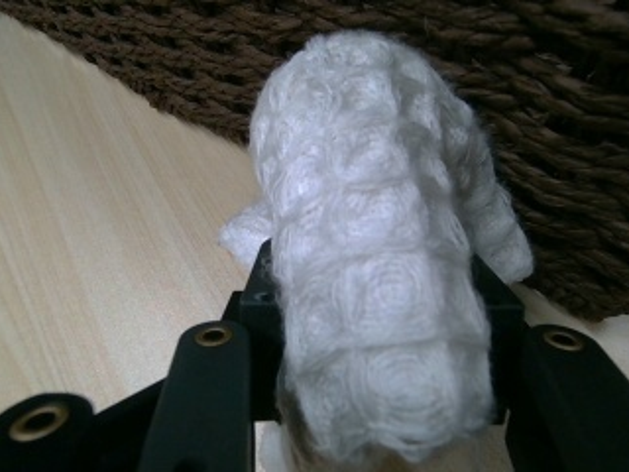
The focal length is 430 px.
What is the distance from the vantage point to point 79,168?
0.182 metres

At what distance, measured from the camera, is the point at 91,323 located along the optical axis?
0.145 metres

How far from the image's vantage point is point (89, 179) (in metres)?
0.178

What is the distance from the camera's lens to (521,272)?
0.284ft

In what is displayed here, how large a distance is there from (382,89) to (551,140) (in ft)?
0.117

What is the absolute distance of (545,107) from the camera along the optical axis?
76 millimetres

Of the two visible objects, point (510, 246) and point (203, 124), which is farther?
point (203, 124)

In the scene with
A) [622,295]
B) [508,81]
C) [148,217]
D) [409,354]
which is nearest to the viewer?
[409,354]

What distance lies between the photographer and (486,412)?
0.209 ft

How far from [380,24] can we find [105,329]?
0.128 meters

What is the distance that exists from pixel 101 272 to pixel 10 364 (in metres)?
0.040

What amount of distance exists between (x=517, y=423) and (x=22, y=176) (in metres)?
0.206

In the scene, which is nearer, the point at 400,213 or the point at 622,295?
the point at 400,213

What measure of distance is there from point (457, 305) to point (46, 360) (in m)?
0.139

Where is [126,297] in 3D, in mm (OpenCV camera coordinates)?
(-65, 21, 148)

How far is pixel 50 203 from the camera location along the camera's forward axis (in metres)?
0.175

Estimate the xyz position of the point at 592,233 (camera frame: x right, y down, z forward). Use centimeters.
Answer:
(6.0, -0.1, 9.0)

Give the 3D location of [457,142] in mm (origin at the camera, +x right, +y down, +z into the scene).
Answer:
(24, -16, 73)

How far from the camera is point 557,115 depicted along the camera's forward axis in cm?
7.6

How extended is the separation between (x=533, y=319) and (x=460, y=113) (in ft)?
0.207

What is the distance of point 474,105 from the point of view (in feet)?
0.238

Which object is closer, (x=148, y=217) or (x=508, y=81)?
(x=508, y=81)

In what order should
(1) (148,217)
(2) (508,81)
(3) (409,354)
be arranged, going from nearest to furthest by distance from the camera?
(3) (409,354) < (2) (508,81) < (1) (148,217)
